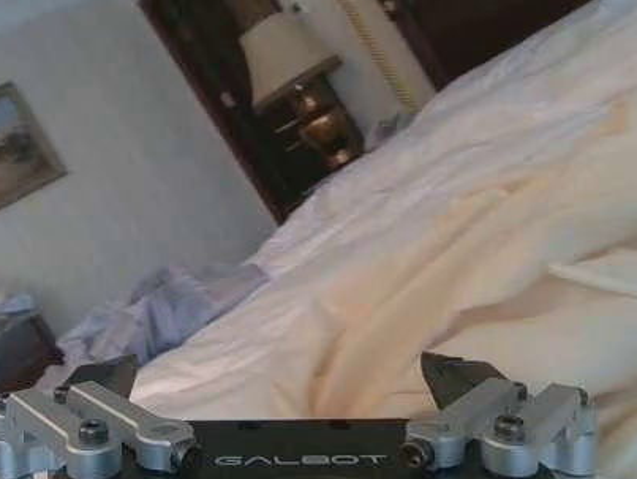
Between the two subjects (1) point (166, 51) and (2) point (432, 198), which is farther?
(1) point (166, 51)

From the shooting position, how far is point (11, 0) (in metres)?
3.419

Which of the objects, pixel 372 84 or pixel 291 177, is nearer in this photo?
pixel 372 84

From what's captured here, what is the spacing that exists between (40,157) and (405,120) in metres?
2.094

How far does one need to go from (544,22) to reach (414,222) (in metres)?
1.487

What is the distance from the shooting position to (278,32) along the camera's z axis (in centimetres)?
257.9

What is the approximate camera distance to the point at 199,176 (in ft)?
12.548

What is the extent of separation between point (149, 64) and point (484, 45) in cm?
230.8

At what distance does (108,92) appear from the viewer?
3.624 metres

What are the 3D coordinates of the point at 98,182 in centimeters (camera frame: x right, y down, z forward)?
(-127.5, -33.0, 350.0)

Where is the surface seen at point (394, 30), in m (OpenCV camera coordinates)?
(0.298, -0.830, 2.502)

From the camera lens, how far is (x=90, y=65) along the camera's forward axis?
359.4cm

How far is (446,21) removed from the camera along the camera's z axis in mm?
2254

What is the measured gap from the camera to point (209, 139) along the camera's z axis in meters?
3.899

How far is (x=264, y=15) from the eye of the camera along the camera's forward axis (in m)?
2.977

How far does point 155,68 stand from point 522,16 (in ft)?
8.024

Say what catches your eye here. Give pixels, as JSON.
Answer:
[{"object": "folds", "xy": [530, 233]}]

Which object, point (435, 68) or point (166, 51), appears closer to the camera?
point (435, 68)
